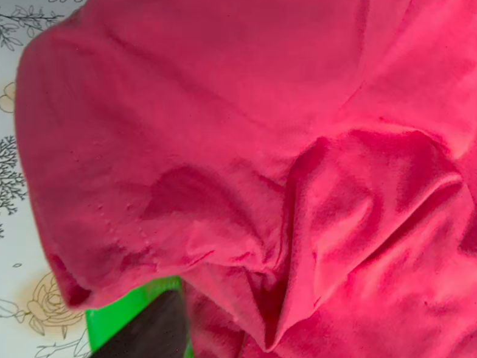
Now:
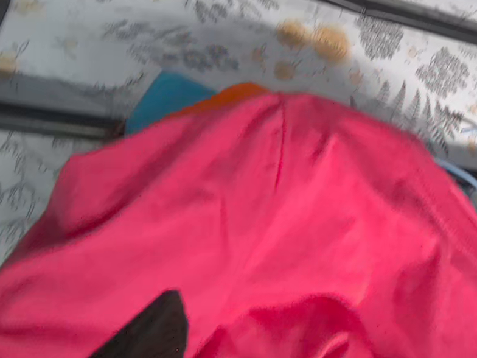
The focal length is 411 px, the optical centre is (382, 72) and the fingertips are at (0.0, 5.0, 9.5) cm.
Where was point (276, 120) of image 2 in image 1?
out of view
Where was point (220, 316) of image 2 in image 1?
[332, 120]
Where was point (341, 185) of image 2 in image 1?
[469, 20]
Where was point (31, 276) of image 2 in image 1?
out of view
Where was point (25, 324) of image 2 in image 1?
[144, 46]
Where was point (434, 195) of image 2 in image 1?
out of view
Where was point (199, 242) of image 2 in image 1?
[339, 16]
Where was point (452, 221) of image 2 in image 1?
out of view
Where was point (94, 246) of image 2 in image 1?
out of view
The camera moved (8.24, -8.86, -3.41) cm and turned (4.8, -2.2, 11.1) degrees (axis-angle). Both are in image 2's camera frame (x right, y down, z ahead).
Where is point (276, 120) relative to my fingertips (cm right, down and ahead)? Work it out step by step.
In image 1: out of view, so can't triangulate
Depth ≈ 25.7 cm
Right of the camera ≈ -6.6 cm
Down from the camera ≈ 2.8 cm
From the fingertips = (right, down, depth) - fingertips = (-6.6, 2.8, 25.7) - (0.0, 5.0, 9.5) = (-6.6, -2.2, 16.2) cm
If I closed now, would that point be between the fingertips? no
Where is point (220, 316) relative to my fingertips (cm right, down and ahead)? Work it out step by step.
In image 1: (332, 120)
Lens distortion: small, but non-square pixels can throw off triangulation
Depth ≈ 23.7 cm
Right of the camera ≈ -9.4 cm
Down from the camera ≈ 13.2 cm
From the fingertips = (right, down, depth) - fingertips = (-9.4, 13.2, 23.7) - (0.0, 5.0, 9.5) = (-9.4, 8.2, 14.2) cm
If I closed now, would that point be between the fingertips? no
